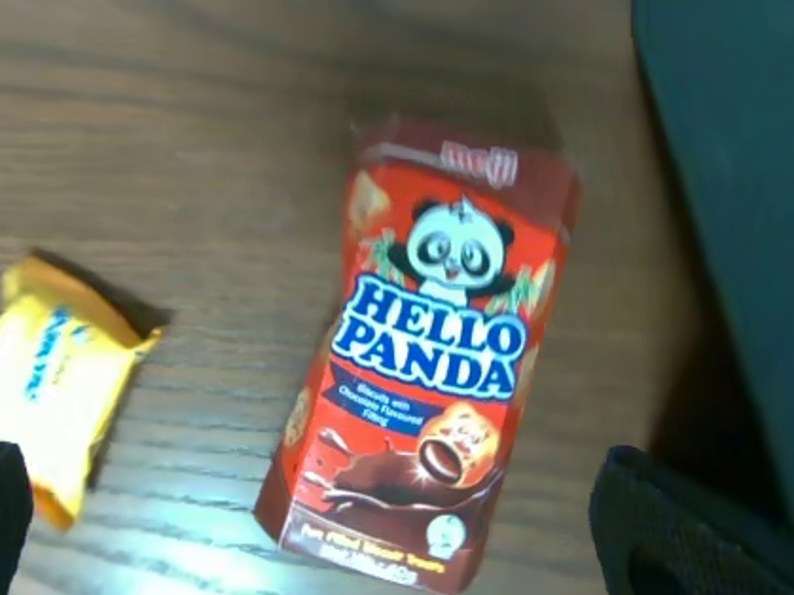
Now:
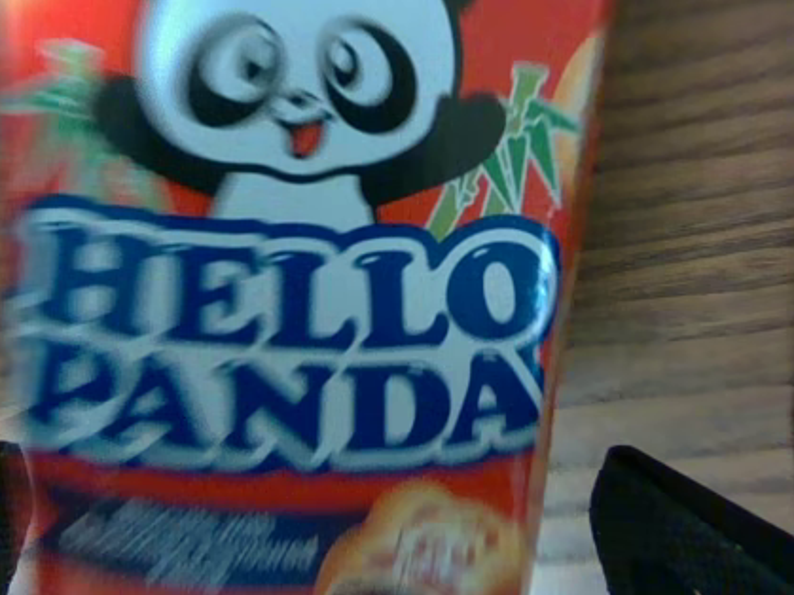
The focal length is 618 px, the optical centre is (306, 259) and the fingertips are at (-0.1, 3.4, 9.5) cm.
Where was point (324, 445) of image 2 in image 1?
[434, 379]
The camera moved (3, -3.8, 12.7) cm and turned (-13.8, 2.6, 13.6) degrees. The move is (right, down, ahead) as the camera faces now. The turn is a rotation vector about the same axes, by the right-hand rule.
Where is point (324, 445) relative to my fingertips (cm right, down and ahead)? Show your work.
Same point in image 1: (434, 379)
Lens distortion: small
Corrected for the turn = (434, 379) rotated by (13.8, -2.6, -13.6) degrees = (410, 200)
Shift in y = 200 - 445 = -245 px
Pixels from centre = 200 - 259 = -59 px
Depth = (focal length · move down - pixels from centre · move ahead) / shift = (618 · (-3.8) - (-59) · 12.7) / (-245) = (-2348.4 - (-749.3)) / (-245) = -1599.1 / (-245) = 6.5 cm
Right of the camera = (x - centre x) · depth / focal length = (324 - 306) · 6.5 / 618 = 0.2 cm
Down from the camera = (y - centre y) · depth / focal length = (445 - 259) · 6.5 / 618 = 2.0 cm
Offset = (right, down, depth) - fingertips = (0.2, 2.0, 6.5) - (-0.1, 3.4, 9.5) = (0.3, -1.4, -3.0) cm
Between the fingers? no
